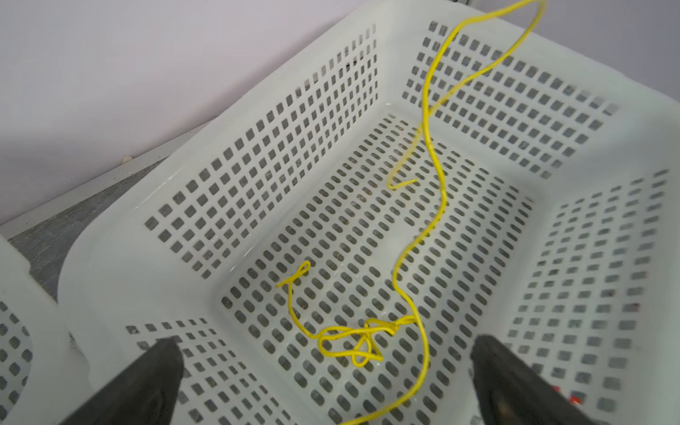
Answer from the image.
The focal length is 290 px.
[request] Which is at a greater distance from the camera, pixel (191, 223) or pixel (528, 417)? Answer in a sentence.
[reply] Pixel (191, 223) is the more distant one.
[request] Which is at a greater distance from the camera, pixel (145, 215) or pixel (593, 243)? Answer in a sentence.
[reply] Pixel (593, 243) is the more distant one.
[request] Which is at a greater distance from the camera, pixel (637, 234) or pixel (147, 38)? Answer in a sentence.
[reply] Pixel (147, 38) is the more distant one.
